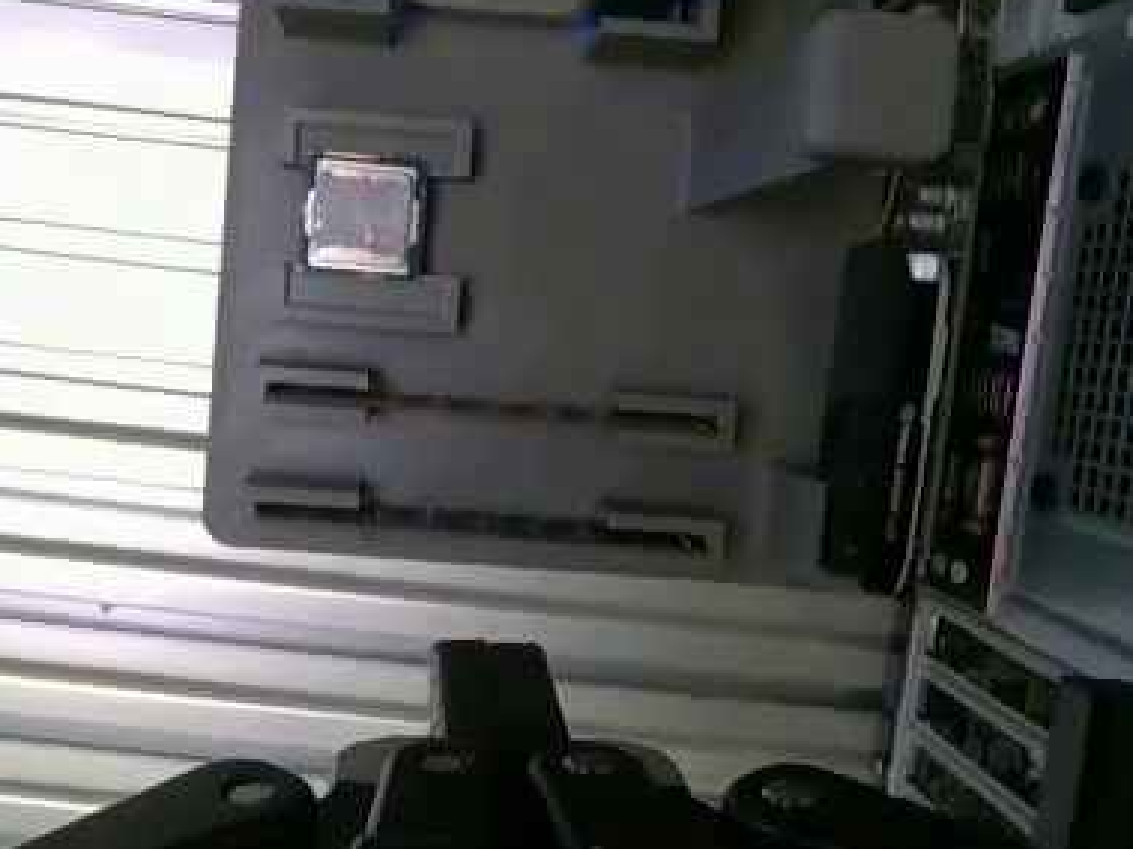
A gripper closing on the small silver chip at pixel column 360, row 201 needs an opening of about 3.5 cm.
